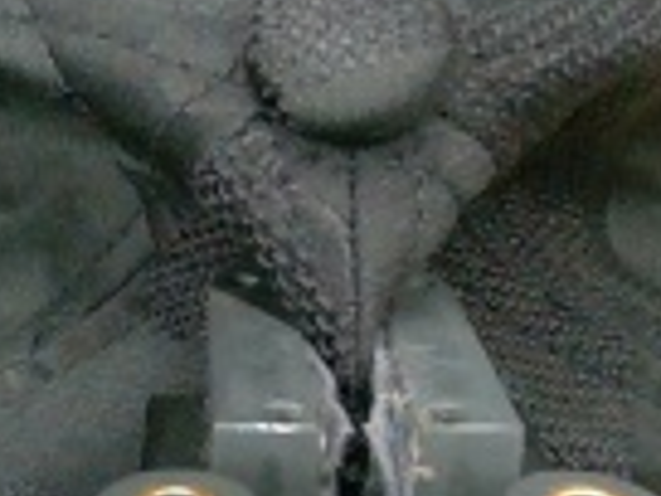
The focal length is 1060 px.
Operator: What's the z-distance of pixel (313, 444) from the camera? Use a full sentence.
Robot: In camera coordinates, pixel (313, 444) has a depth of 8cm.
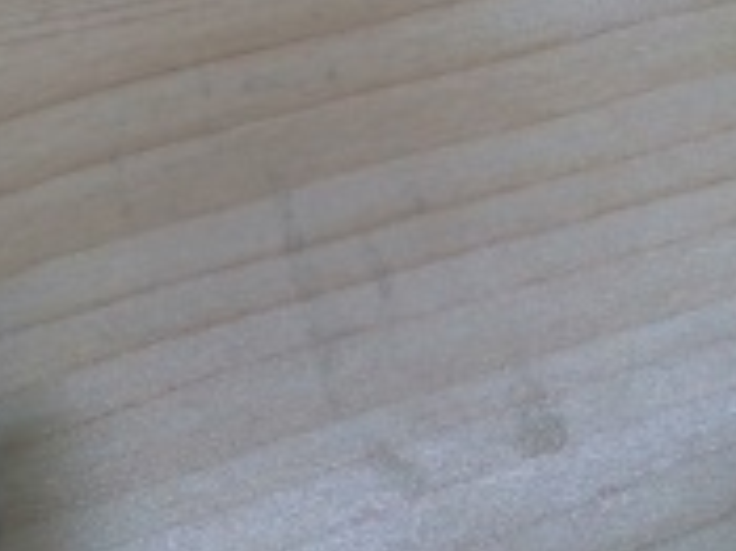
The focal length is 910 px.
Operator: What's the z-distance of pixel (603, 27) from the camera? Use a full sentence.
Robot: In camera coordinates, pixel (603, 27) has a depth of 14cm.
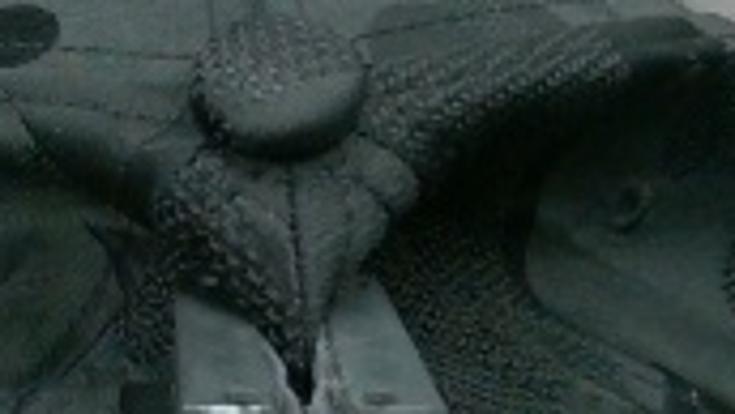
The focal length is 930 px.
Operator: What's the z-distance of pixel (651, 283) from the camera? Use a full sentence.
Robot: In camera coordinates, pixel (651, 283) has a depth of 14cm.
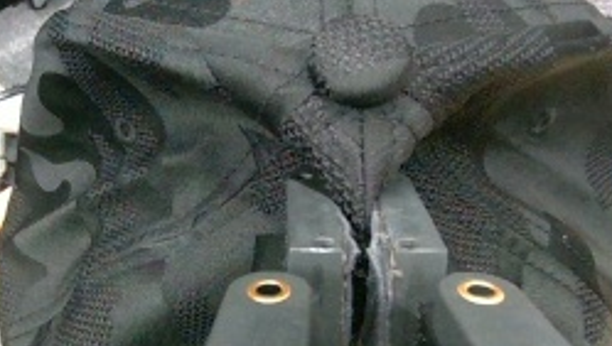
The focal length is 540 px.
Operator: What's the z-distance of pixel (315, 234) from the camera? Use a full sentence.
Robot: In camera coordinates, pixel (315, 234) has a depth of 9cm.
